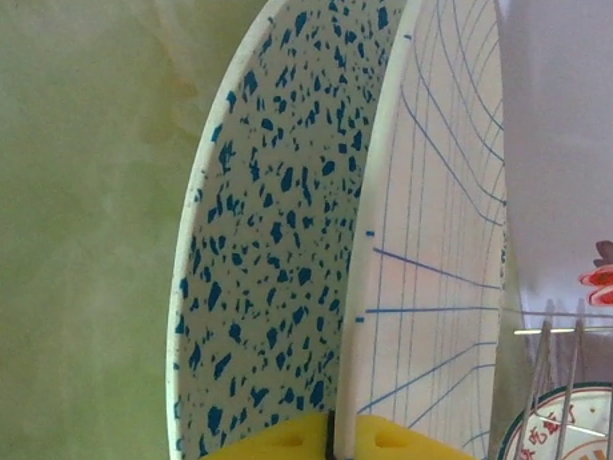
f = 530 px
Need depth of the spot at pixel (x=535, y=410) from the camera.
About 368 mm

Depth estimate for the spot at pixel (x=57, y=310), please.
About 102 mm

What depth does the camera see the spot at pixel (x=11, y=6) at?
About 93 mm

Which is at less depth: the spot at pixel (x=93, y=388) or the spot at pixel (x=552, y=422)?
The spot at pixel (x=93, y=388)

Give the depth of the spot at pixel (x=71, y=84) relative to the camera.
About 102 mm

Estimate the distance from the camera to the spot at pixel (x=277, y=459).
About 72 mm

